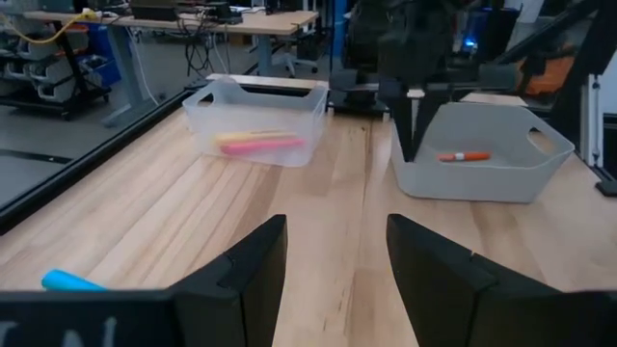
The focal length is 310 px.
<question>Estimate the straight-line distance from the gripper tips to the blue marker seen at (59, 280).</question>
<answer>30 centimeters, roughly.</answer>
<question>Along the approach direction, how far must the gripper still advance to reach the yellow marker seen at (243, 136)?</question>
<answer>Around 36 centimeters forward.</answer>
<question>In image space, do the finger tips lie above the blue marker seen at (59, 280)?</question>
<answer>Yes.</answer>
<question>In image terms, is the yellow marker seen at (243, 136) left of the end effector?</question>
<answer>yes</answer>
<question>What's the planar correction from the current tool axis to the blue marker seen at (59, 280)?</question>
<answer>It's 23 centimeters left and 13 centimeters down.</answer>
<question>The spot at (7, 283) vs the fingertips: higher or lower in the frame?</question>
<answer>In the frame, the spot at (7, 283) appears lower than the fingertips.</answer>
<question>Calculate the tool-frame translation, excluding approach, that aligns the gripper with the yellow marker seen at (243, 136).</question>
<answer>It's 11 centimeters left and 5 centimeters down.</answer>
